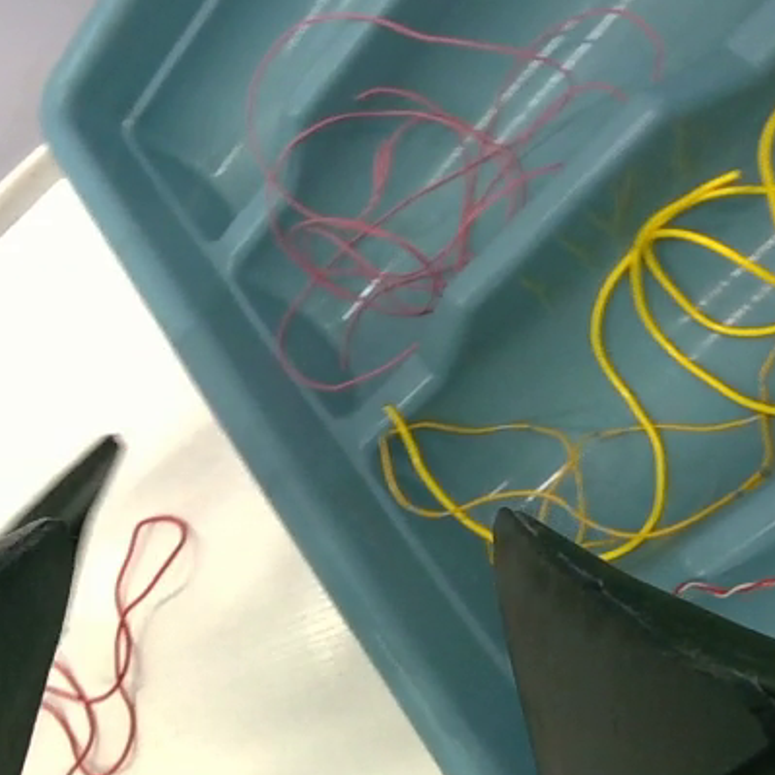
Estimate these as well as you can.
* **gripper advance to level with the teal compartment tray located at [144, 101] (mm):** 330
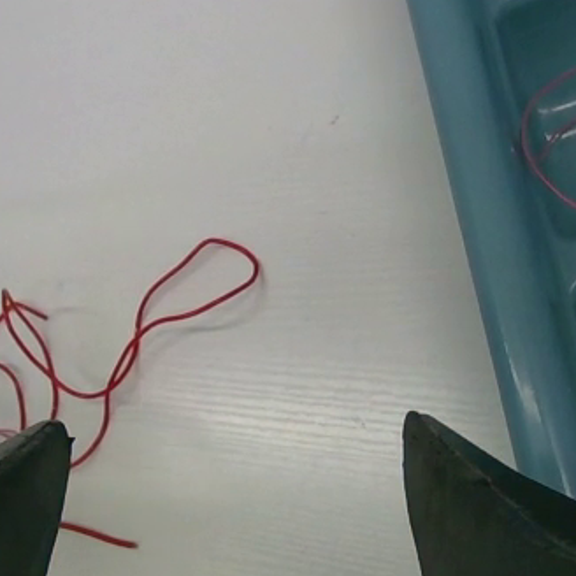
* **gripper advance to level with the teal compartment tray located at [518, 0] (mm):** 199
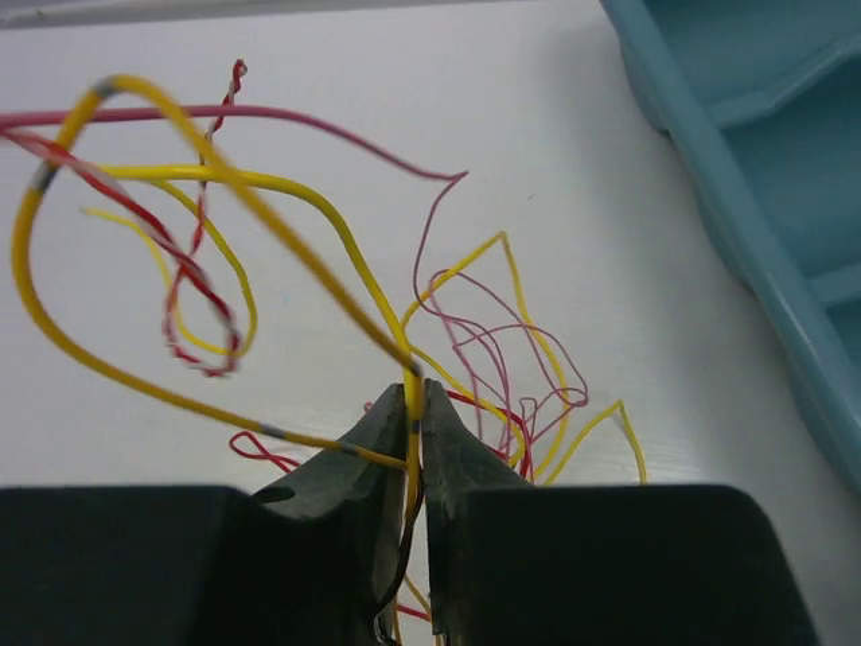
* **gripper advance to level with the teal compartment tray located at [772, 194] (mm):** 186
